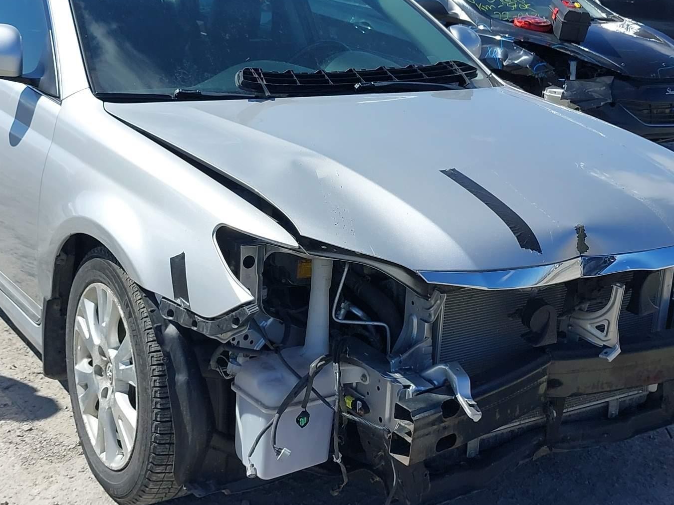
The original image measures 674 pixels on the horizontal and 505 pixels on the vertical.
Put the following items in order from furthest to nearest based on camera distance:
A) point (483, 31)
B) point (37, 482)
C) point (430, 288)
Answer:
point (483, 31) → point (37, 482) → point (430, 288)

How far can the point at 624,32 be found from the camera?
8.40 meters

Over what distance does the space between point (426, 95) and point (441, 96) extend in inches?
2.4

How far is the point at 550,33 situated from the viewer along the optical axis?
7878 millimetres

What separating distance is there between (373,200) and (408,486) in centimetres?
75

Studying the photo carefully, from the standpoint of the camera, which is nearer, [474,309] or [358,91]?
[474,309]

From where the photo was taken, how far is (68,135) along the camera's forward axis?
3.16 metres

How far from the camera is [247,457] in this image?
8.74ft

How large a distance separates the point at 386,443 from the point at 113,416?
3.15ft

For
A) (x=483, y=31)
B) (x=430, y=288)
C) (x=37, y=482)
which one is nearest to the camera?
(x=430, y=288)

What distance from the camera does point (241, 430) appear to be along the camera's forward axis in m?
2.68

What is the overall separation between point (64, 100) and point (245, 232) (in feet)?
3.55

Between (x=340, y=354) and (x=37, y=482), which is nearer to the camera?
(x=340, y=354)

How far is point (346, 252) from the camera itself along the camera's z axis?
8.38 feet

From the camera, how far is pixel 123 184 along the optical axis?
9.48 feet

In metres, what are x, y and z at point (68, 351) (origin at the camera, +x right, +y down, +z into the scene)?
(-0.91, 0.34, 3.32)

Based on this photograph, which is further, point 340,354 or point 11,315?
point 11,315

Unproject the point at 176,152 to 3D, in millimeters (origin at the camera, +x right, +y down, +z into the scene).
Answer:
(-475, -297, 2878)

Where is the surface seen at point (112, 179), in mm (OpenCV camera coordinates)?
(-682, -220, 2933)

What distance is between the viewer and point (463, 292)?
2.76 metres

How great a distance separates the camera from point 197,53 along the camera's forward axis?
3.49 meters

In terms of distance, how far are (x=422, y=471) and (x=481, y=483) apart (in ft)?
0.75

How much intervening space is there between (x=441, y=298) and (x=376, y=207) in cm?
29
